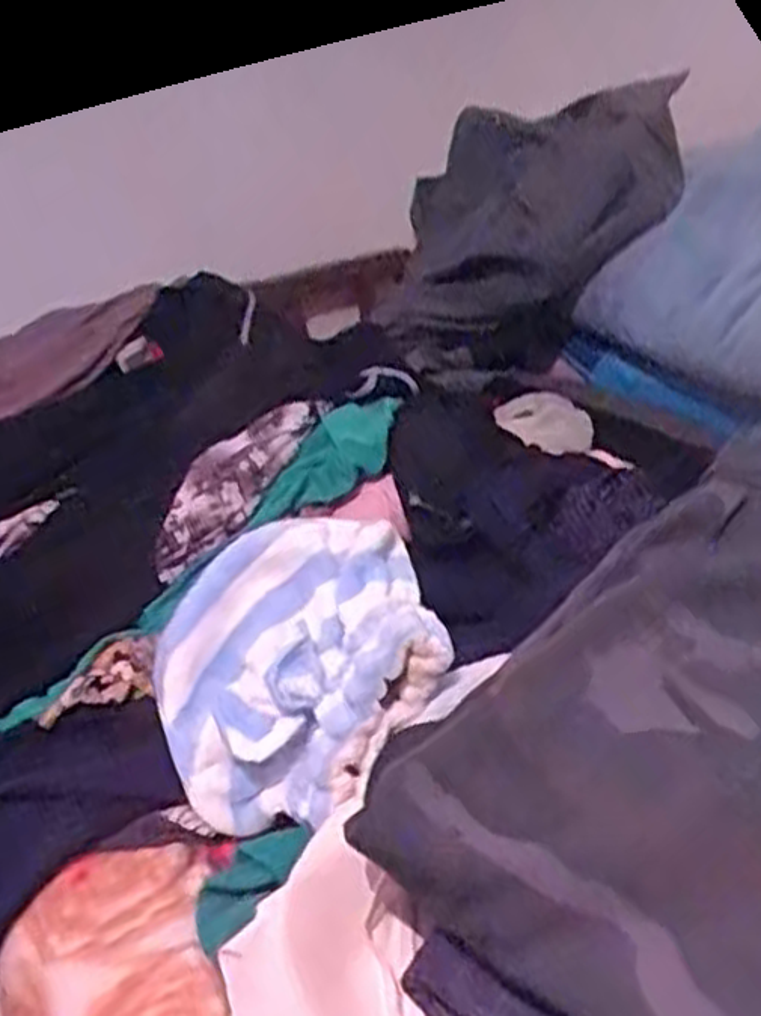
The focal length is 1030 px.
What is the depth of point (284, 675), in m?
0.642
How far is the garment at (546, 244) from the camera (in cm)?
119.3
